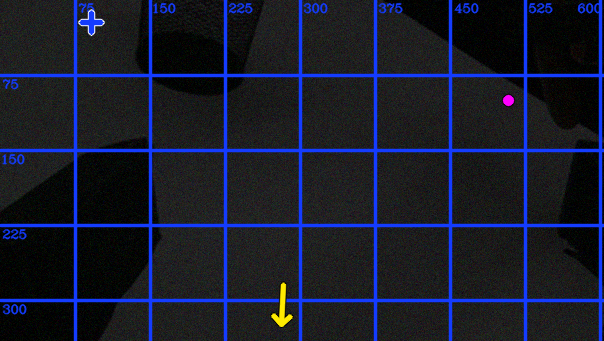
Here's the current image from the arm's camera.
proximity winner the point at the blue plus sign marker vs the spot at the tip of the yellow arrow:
the spot at the tip of the yellow arrow
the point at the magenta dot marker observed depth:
0.52 m
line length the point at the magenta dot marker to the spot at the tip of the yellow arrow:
0.45 m
